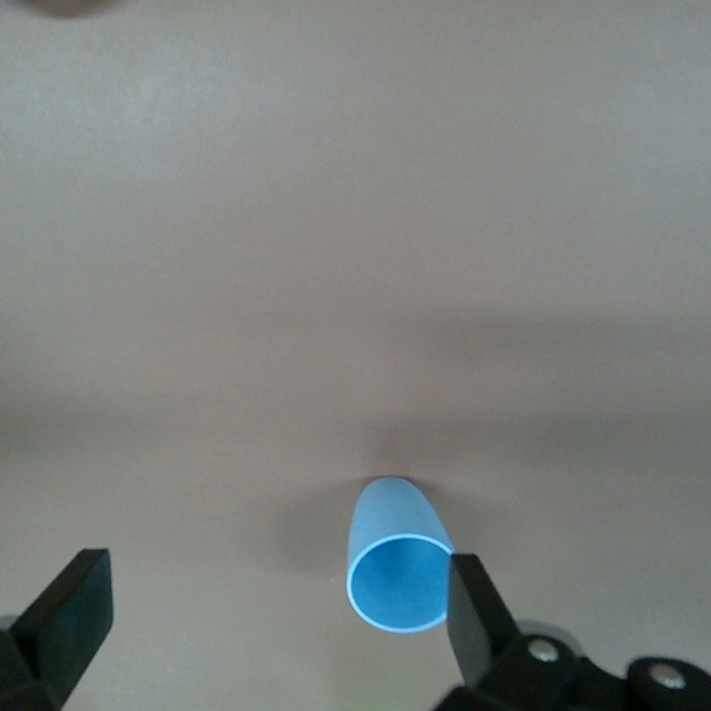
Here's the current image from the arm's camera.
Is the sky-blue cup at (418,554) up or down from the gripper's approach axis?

Down

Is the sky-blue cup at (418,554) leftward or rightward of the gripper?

Right

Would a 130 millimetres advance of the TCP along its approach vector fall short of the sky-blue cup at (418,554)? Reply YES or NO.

YES

